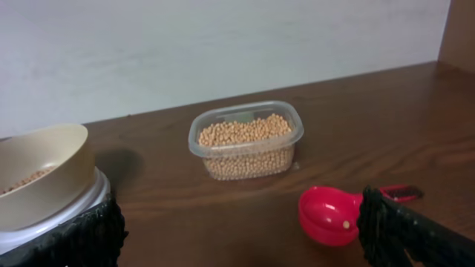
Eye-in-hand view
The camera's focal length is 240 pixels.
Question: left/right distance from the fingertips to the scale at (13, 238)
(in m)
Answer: Left 0.255 m

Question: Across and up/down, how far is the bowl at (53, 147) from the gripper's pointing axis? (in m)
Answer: Left 0.286 m, down 0.105 m

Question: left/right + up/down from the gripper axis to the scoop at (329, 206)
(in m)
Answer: Right 0.108 m, down 0.122 m

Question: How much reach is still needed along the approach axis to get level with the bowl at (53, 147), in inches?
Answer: 10.1 in

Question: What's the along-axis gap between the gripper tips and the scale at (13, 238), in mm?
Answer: 125 mm

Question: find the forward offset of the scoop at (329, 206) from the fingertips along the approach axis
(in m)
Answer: 0.146 m

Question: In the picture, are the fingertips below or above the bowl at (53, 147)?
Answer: Below

